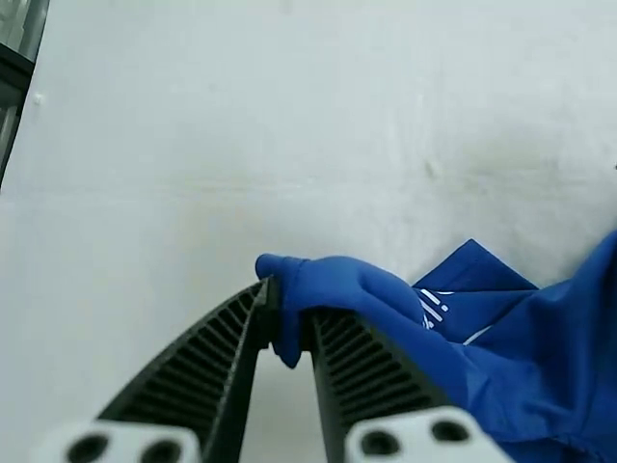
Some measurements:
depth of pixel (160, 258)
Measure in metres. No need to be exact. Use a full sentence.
Relative to the camera, pixel (160, 258) sits at a depth of 0.33 m.
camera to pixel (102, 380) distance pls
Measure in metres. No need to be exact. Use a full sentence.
The range from the camera to pixel (102, 380) is 0.33 m.
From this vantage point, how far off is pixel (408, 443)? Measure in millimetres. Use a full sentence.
In camera coordinates, pixel (408, 443) has a depth of 72 mm.
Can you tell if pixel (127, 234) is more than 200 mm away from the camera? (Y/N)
Y
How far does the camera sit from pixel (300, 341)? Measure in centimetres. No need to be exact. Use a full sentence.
Seen from the camera, pixel (300, 341) lies at a depth of 12 cm.
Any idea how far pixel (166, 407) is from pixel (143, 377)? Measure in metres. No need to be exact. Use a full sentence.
The distance of pixel (166, 407) from pixel (143, 377) is about 0.01 m.
